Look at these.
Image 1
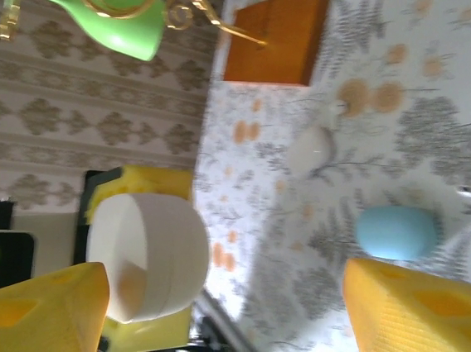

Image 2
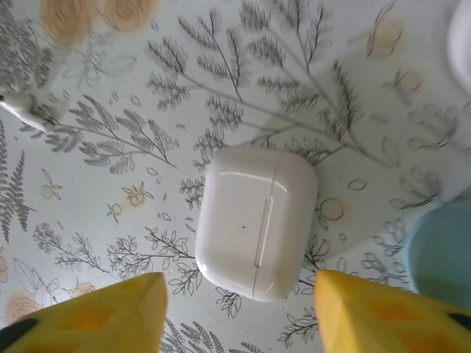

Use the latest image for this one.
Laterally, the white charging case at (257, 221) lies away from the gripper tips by 6 millimetres to the right.
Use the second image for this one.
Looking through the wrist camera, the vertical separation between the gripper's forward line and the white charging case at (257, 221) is 13 millimetres up.
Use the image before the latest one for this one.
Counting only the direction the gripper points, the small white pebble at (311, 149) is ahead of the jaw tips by 243 millimetres.
